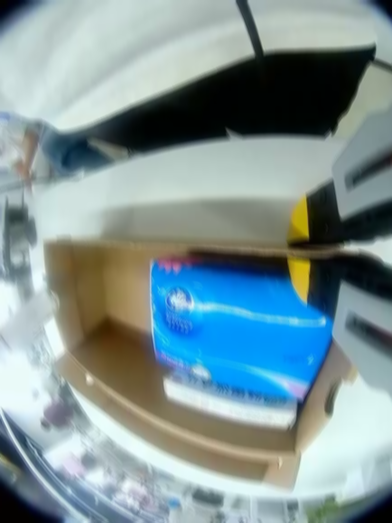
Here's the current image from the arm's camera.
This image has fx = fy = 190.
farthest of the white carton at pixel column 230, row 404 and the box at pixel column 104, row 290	The box.
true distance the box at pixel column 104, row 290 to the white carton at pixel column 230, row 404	223 mm.
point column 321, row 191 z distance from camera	63 mm.
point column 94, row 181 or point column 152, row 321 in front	Point column 152, row 321.
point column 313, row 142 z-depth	119 mm.
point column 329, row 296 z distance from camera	61 mm.
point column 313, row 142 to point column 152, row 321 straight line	204 mm.
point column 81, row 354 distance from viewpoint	195 mm.
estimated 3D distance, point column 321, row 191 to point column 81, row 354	284 mm.
